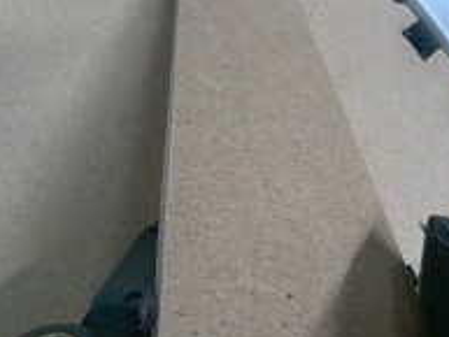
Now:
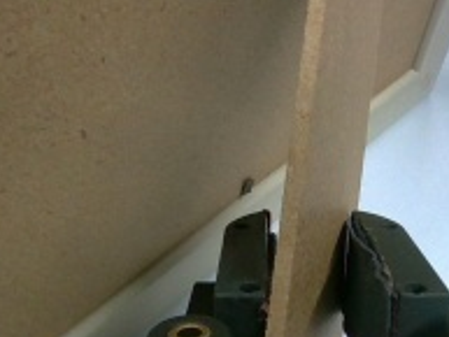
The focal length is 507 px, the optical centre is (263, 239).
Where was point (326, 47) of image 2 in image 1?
moved
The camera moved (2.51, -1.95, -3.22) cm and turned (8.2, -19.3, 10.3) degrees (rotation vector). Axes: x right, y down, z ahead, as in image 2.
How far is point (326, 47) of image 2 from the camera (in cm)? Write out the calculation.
Same point in image 1: it moved, so can't triangulate
Depth ~ 7.4 cm
